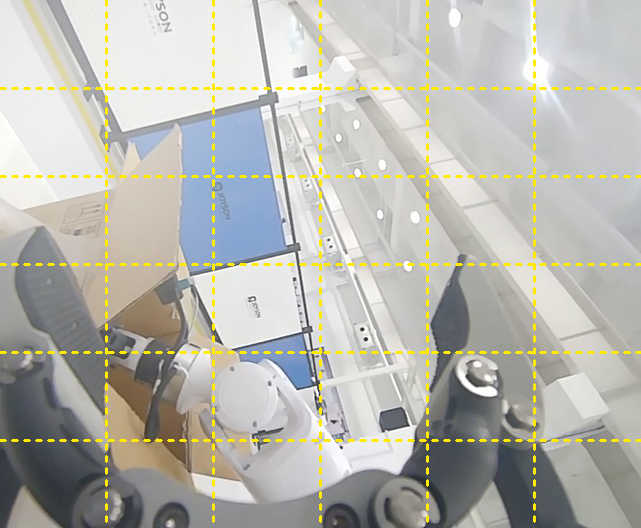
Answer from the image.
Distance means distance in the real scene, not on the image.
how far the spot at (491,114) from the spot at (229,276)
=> 4.45 metres.
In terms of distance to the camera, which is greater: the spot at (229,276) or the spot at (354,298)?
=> The spot at (354,298).
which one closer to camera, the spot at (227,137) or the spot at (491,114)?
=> The spot at (227,137).
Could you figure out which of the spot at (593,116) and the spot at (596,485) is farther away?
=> The spot at (596,485).
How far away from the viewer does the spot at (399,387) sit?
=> 7.45 metres.
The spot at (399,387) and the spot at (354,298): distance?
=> 1.70 metres.
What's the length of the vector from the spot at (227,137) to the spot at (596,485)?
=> 6.06 metres.
